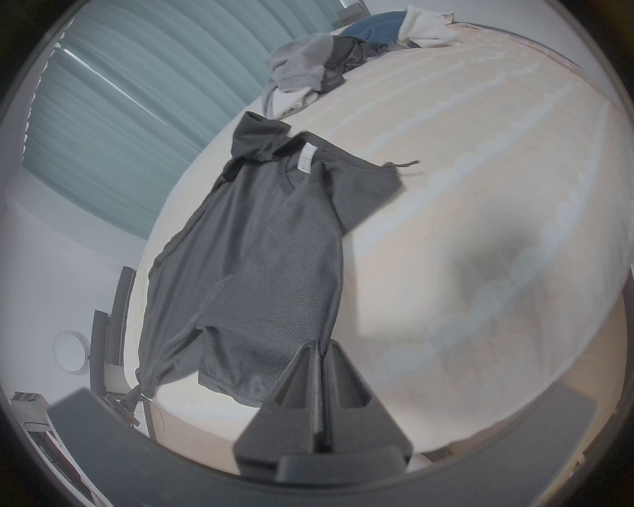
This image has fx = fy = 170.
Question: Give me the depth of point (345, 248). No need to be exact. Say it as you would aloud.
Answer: five inches

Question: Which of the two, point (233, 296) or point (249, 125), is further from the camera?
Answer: point (249, 125)

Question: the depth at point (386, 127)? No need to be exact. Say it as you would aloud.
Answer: six inches

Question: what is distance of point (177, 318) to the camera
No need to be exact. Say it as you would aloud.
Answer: eight inches

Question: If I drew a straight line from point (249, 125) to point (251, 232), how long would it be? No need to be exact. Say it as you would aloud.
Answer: six inches

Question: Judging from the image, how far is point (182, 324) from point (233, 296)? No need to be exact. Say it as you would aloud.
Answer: five inches

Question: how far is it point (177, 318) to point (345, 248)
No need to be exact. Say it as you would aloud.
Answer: ten inches

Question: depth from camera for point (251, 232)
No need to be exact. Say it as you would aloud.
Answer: seven inches

